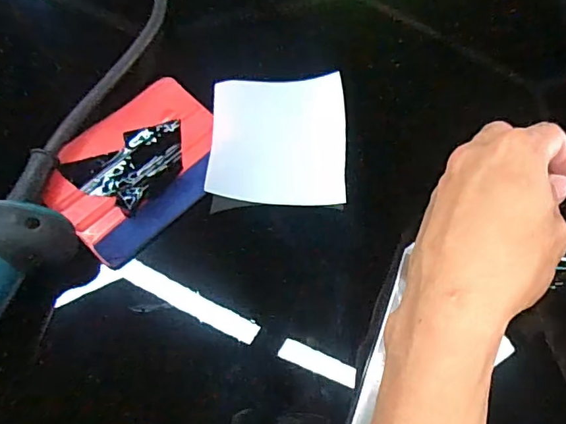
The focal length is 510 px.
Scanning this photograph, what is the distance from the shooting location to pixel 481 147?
0.758 feet

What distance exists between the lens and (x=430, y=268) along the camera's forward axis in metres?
0.21

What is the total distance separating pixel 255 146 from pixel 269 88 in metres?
0.04

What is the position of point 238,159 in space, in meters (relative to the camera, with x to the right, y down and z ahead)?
(-0.023, -0.028, 0.280)

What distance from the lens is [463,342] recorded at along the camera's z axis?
18.3 centimetres

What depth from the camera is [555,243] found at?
0.21m

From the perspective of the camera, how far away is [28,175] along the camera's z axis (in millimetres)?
264

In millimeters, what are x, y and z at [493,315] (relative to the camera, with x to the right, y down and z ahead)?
(80, 39, 185)

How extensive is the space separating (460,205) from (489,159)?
0.085ft

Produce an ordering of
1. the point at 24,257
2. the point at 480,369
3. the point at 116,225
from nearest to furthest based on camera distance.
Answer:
the point at 480,369
the point at 24,257
the point at 116,225

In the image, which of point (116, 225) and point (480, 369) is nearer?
point (480, 369)

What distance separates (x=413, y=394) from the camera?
0.18m

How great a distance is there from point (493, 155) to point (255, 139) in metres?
0.13

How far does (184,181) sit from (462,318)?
16.3 centimetres

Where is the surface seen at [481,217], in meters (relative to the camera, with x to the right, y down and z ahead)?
(0.084, 0.002, 0.207)

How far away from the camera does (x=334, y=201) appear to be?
0.28 m

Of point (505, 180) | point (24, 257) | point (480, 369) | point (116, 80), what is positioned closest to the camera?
point (480, 369)

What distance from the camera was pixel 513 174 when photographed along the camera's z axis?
8.36 inches

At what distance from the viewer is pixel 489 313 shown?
184 mm

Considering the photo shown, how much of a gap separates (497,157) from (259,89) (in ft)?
0.46

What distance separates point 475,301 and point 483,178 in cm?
5.9

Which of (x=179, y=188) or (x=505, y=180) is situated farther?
(x=179, y=188)

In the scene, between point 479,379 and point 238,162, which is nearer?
point 479,379
